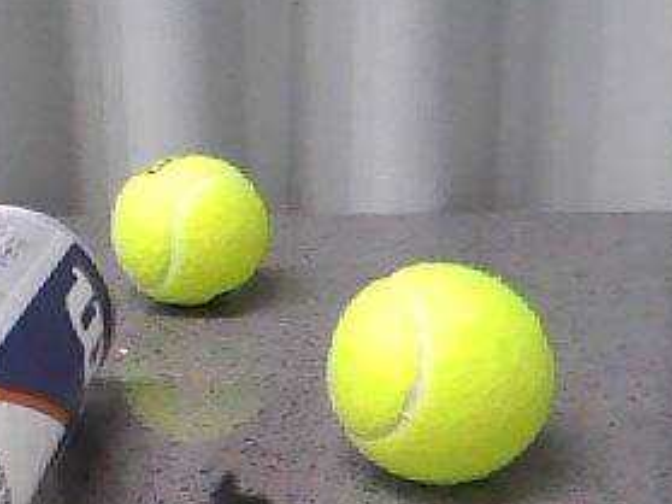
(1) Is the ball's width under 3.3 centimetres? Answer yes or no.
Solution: no
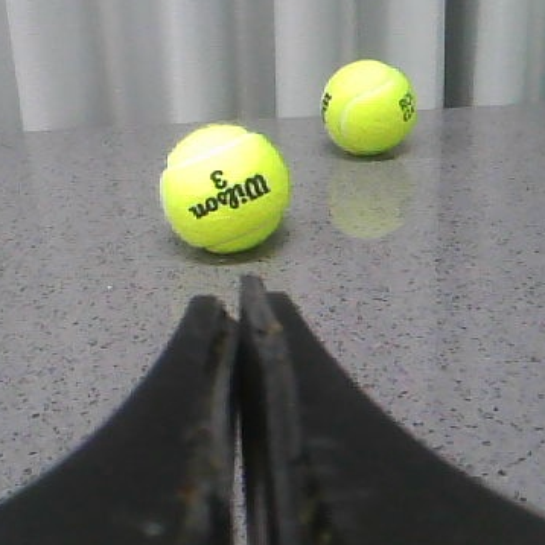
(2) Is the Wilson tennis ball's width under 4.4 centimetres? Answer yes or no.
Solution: no
